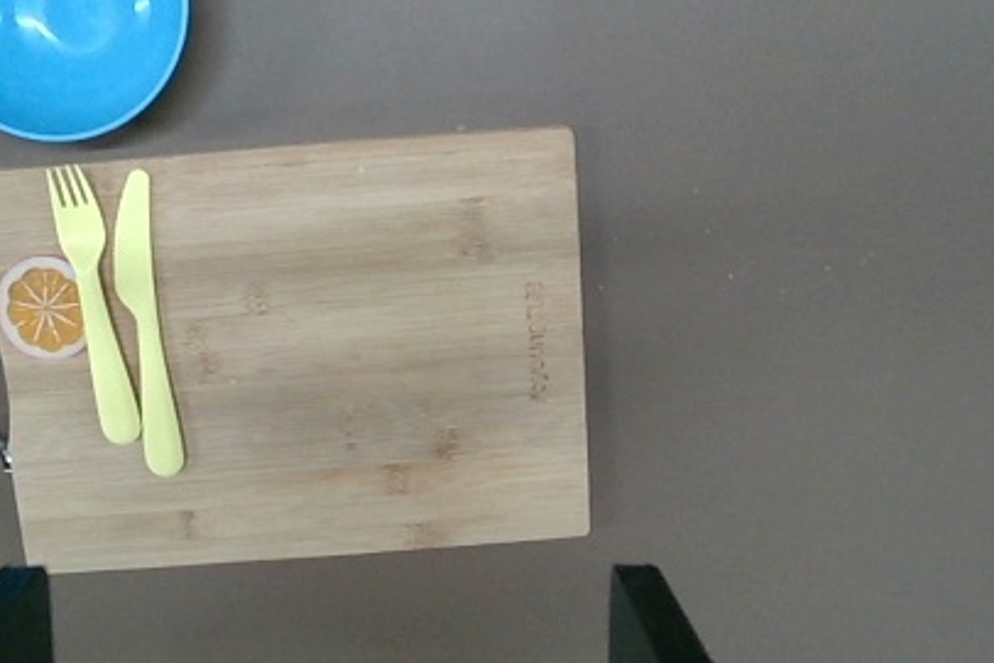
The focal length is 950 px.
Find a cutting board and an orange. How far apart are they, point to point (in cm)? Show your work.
Cutting board: pixel (370, 297), depth ≈ 52.5 cm
Orange: pixel (37, 292), depth ≈ 52.0 cm
Gap in the image plane ≈ 18.3 cm
Depth gap = 52.5 - 52.0 = 0.5 cm
Distance = √(gap in the image plane² + depth gap²) = √(18.3² + 0.5²) = 18.3 cm
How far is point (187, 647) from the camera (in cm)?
57.3
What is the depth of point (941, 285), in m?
0.54
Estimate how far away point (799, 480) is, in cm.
56.0
